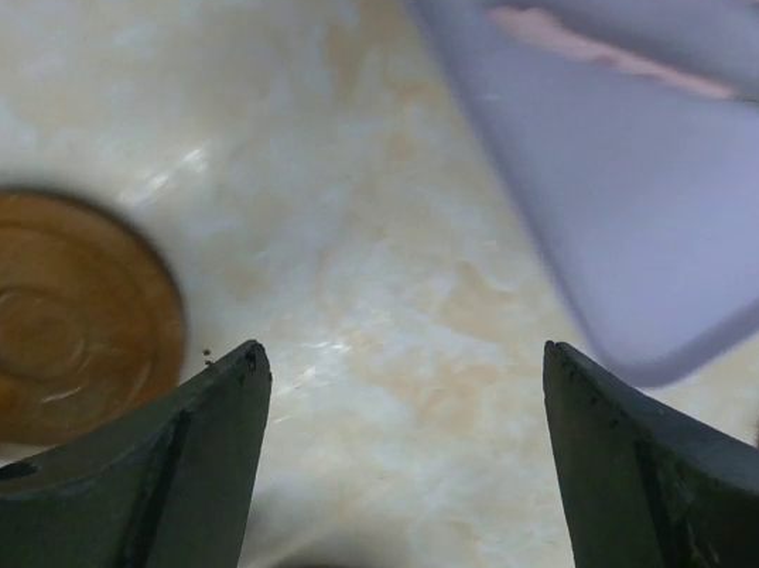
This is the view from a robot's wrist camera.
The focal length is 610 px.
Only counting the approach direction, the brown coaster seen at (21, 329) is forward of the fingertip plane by 4.6 centimeters.
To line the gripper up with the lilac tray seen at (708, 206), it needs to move 13.2 centimeters right.
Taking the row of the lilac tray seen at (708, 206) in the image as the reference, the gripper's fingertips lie below it.
